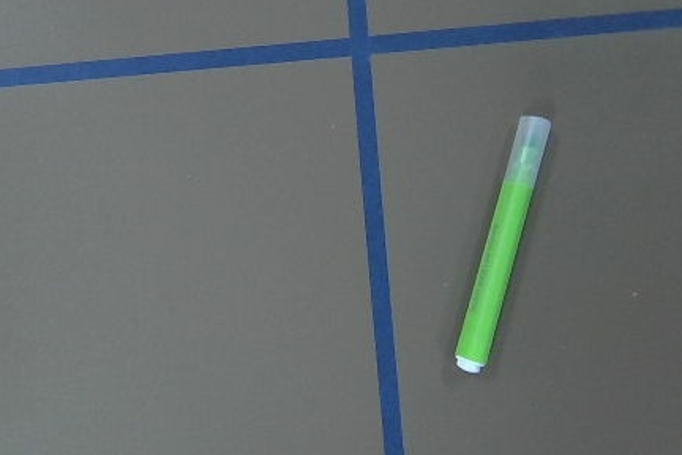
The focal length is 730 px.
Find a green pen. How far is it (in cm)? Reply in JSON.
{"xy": [532, 128], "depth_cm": 37.5}
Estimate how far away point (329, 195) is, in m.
0.392
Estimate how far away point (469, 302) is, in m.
0.384
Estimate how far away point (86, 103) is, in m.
0.403
